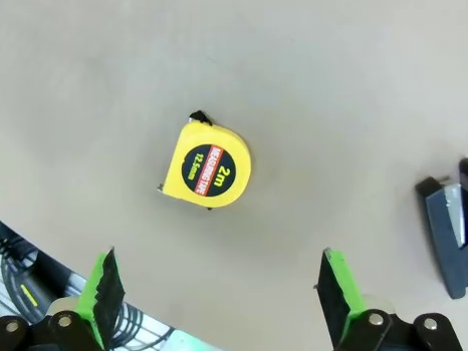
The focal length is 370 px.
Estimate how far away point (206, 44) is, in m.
0.262
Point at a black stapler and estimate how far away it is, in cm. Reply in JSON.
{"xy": [457, 224], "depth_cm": 23.9}
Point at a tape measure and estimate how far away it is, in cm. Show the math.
Pixel: (207, 168)
Endpoints: (174, 149), (250, 178)
Size in pixels = sqrt((250 - 174)**2 + (178 - 149)**2) = 81 px
True size ~ 5.7 cm
Distance from the camera = focal length * true size / size in pixels = 370 * 5.7 / 81 = 26.0 cm
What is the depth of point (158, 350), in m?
0.498
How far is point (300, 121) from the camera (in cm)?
26.5
